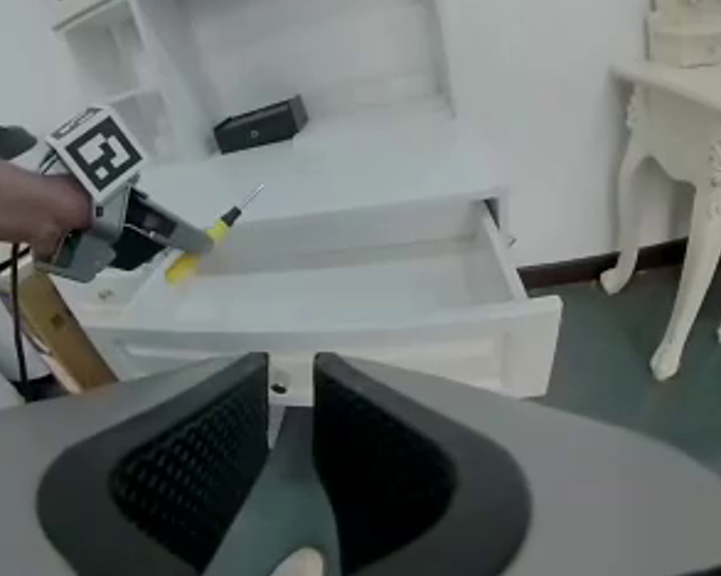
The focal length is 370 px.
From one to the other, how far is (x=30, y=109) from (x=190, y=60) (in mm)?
860

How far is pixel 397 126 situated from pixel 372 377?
81.2cm

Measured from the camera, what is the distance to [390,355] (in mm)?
411

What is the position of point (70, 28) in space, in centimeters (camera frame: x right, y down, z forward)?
(-76.9, -65.3, 64.2)

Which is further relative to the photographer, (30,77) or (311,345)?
(30,77)

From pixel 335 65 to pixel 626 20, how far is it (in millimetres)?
848

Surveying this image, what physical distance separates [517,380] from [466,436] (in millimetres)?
383

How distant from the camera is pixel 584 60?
86.1 centimetres

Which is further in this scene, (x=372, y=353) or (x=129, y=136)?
(x=372, y=353)

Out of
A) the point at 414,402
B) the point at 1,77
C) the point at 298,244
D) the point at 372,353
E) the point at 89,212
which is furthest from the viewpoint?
the point at 1,77

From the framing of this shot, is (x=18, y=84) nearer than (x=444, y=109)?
No

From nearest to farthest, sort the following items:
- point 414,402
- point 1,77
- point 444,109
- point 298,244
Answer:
1. point 414,402
2. point 298,244
3. point 444,109
4. point 1,77

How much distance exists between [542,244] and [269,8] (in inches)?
45.89

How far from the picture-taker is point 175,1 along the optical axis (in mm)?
762

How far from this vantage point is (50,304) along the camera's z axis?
2.717 ft

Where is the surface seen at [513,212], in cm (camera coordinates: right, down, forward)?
(50.4, -22.7, 119.3)

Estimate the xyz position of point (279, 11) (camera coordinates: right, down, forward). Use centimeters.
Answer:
(-20.5, -74.5, 81.3)

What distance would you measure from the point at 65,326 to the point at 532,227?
1.48 m

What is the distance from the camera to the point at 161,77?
0.74 metres

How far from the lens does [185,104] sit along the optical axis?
845 mm

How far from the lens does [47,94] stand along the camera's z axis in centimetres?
98.6

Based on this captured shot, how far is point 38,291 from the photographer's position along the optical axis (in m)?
0.79

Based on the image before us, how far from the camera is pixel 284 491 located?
978 millimetres
